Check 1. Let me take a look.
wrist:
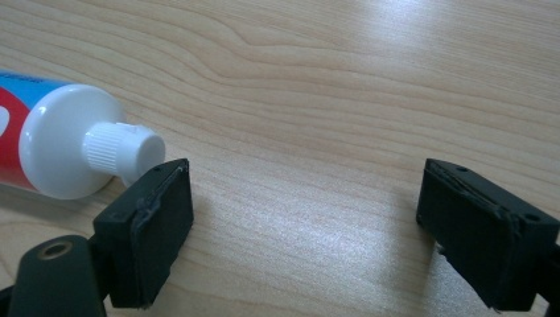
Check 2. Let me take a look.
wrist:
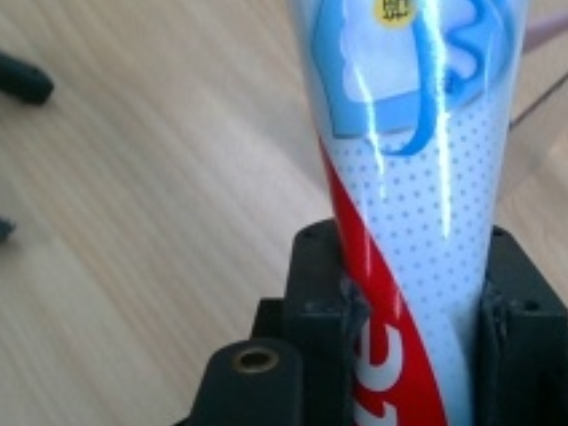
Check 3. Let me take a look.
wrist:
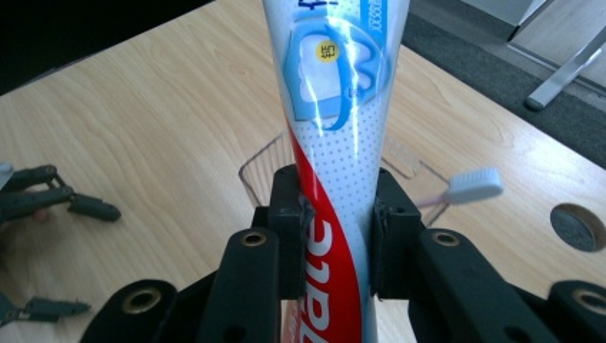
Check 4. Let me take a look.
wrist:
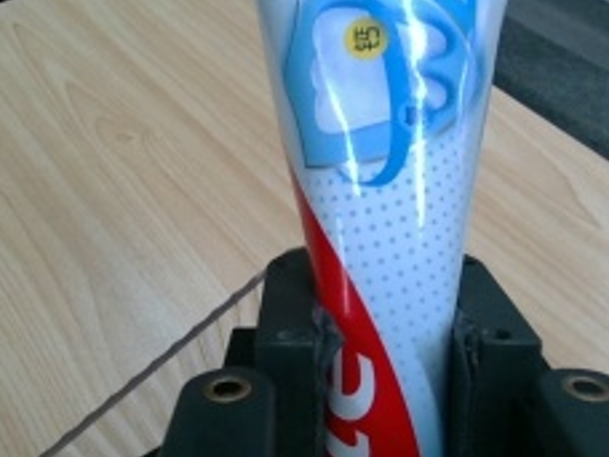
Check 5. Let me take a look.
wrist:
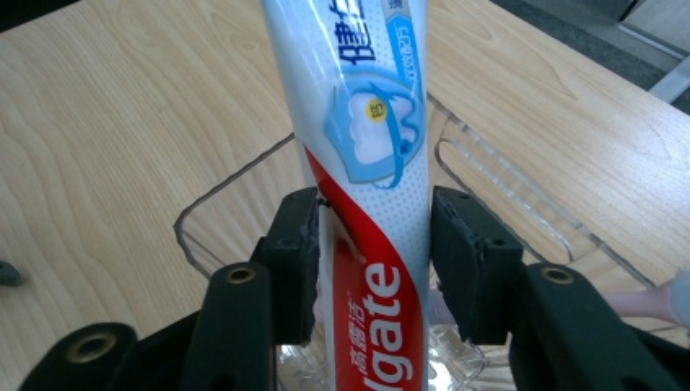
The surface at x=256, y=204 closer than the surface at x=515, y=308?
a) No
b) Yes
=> a
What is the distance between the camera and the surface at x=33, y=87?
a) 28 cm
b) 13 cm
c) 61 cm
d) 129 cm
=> a
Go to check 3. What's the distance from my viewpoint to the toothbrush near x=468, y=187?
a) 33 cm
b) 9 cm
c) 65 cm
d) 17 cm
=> d
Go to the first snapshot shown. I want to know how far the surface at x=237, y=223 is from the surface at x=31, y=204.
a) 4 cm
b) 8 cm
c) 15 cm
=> b
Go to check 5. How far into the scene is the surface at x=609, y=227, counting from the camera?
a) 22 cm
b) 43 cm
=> a
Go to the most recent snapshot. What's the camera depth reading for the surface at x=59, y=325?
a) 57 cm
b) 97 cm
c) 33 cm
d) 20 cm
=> d
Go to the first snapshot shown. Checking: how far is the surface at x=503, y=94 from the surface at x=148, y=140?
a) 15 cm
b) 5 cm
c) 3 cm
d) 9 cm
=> a
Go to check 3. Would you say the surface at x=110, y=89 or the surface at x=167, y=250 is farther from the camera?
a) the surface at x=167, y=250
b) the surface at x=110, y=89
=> b
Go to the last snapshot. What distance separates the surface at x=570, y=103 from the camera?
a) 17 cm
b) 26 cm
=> b
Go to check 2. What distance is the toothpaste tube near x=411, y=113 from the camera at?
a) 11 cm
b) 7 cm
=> b
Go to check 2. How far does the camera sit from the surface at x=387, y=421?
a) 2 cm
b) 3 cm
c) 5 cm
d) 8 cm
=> d
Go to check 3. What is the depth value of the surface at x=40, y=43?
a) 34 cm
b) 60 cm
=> b
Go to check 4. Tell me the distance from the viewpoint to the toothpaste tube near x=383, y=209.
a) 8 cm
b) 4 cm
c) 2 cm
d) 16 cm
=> a
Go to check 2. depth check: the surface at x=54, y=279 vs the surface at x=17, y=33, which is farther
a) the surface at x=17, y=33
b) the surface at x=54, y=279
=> a
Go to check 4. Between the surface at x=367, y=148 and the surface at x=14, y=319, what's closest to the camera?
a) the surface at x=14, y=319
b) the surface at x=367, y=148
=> b
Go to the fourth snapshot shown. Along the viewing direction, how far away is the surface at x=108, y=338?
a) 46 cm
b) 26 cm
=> b
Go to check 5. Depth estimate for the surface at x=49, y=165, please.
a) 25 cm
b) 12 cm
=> a
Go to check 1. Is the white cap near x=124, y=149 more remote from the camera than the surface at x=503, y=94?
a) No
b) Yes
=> a
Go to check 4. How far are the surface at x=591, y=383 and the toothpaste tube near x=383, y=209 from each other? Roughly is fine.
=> 3 cm
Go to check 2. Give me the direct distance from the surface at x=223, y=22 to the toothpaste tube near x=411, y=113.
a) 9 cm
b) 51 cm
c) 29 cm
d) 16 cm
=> c
